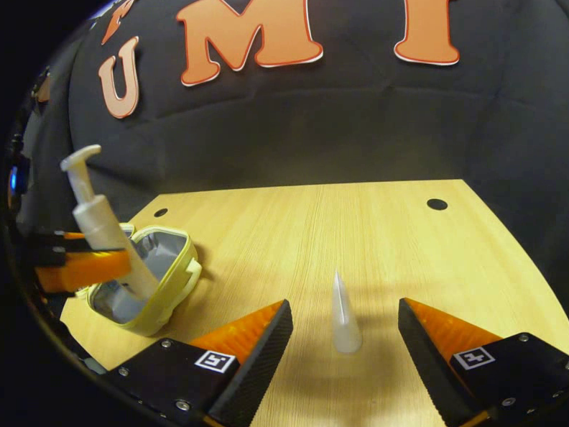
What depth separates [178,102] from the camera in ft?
1.697

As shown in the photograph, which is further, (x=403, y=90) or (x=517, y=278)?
(x=403, y=90)

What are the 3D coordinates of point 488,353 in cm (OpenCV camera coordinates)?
(7.5, 6.8, 4.7)

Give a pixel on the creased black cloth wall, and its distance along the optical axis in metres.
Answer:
(344,132), 0.512 metres

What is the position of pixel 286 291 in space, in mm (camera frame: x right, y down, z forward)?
(-2, 146, 365)

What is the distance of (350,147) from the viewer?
21.14 inches

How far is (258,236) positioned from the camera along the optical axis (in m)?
0.513

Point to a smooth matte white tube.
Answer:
(344,315)

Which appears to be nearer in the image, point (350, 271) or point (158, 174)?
point (350, 271)

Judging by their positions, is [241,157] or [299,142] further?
[241,157]

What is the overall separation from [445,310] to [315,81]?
55.4 cm

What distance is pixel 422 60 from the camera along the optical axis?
329mm

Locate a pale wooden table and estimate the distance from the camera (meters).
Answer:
(381, 240), 0.407 meters

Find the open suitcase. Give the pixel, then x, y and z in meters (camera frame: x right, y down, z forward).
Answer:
[154, 282], at (-0.228, 0.131, 0.331)

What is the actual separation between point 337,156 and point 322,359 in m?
0.510

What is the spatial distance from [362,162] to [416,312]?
517 mm

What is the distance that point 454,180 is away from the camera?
0.515 meters

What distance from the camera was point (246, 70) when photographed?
1.429 ft

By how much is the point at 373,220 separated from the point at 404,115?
294 mm

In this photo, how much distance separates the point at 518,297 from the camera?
0.630ft

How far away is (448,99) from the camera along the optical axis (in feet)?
1.234
